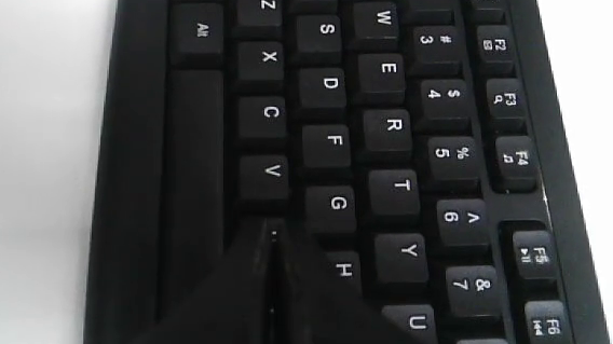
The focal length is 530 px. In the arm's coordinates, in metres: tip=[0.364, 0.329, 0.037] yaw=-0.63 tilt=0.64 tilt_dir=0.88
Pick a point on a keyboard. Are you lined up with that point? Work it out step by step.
Keyboard: pixel (330, 66)
Where the gripper would land if lowered straight down: (265, 286)
Gap right in the picture ≈ 0.020 m
Gap up in the picture ≈ 0.068 m
Picture right, in the arm's axes = (cos(yaw), sin(yaw)) = (cos(-0.63), sin(-0.63)) = (0.808, -0.589)
Picture up, in the arm's axes = (-sin(yaw), cos(yaw)) = (0.589, 0.808)
Move = gap right * picture right + gap up * picture up = 0.020 * (0.808, -0.589) + 0.068 * (0.589, 0.808) = (0.056, 0.043) m
Goal = tip + move = (0.364, 0.329) + (0.056, 0.043) = (0.420, 0.372) m
Length of the move = sqrt(0.056^2 + 0.043^2) = 0.071 m
Lined up (within 0.02 m)? 0.071 >= 0.02, so no
